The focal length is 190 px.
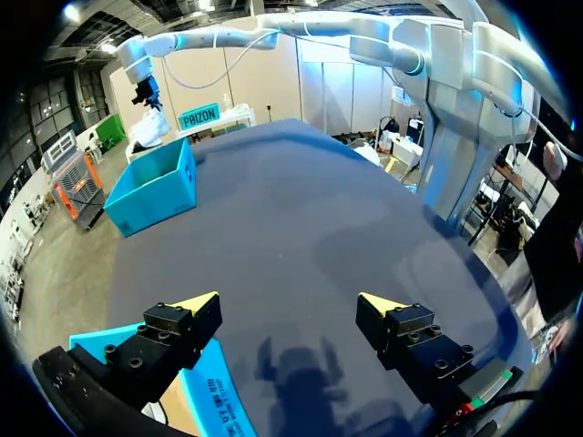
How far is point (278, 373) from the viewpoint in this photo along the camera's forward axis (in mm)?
240

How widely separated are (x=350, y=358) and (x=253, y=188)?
1.704ft

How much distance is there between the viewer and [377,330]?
7.7 centimetres

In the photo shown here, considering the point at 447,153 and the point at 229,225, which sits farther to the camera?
the point at 447,153

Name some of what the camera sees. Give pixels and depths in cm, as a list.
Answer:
- dark table (300,219): 47.8 cm
- white shoe (148,131): 44.9 cm

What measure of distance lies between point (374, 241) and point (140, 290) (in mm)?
581

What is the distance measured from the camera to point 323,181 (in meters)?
0.587

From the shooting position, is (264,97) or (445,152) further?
(264,97)

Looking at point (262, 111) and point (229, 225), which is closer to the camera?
point (229, 225)

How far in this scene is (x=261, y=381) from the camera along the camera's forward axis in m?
0.230

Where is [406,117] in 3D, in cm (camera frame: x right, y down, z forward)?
(179.9, -162.1, 224.1)

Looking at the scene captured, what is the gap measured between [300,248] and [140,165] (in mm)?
808

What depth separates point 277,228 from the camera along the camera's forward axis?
465 millimetres

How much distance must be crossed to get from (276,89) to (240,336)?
7.761 ft

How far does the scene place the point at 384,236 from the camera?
16.52 inches

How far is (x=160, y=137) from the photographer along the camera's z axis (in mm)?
503

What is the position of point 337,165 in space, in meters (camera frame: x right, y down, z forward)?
(0.171, -0.208, 0.657)

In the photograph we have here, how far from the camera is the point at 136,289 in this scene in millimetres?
351
